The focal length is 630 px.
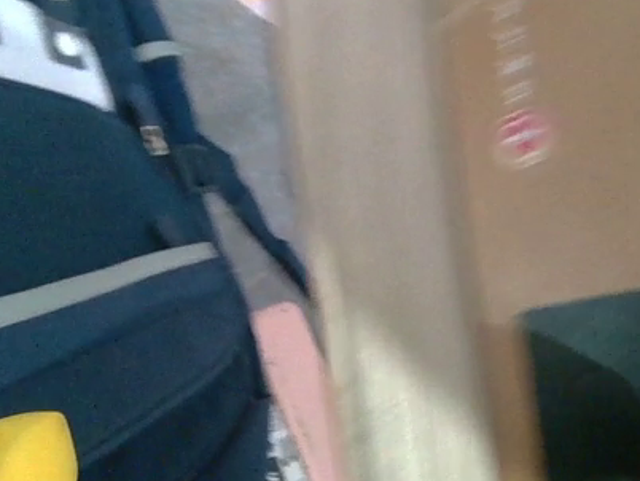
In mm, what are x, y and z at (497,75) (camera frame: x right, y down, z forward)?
(26, -24, 89)

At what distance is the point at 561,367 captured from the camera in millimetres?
93

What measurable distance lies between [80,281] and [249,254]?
0.829 ft

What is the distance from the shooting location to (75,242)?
26.3 centimetres

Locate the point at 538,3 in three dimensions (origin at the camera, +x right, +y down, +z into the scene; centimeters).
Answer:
(3.2, -3.4, 8.7)

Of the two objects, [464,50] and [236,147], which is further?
[236,147]

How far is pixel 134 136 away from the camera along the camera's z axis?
0.35 m

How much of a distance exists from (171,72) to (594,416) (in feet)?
1.29

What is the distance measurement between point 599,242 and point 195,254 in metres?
0.26

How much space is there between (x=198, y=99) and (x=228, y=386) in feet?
0.98

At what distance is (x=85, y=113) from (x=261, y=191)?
25.9cm

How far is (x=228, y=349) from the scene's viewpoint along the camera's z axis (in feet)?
1.02

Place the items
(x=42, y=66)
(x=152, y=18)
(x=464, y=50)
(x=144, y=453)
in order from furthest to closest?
(x=152, y=18) > (x=42, y=66) > (x=144, y=453) > (x=464, y=50)

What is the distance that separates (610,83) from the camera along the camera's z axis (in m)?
0.09

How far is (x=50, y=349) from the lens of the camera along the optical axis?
224 millimetres

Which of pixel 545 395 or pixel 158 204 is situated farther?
pixel 158 204

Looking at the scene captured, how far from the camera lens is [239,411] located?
12.01 inches

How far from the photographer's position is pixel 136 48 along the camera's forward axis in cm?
41.1

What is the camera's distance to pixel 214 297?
32.1 centimetres

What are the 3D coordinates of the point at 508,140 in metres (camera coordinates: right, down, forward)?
(0.028, -0.015, 0.090)

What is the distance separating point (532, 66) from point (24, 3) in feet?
1.03

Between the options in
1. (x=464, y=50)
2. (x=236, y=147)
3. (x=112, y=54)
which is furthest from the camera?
(x=236, y=147)

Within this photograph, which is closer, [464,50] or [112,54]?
[464,50]
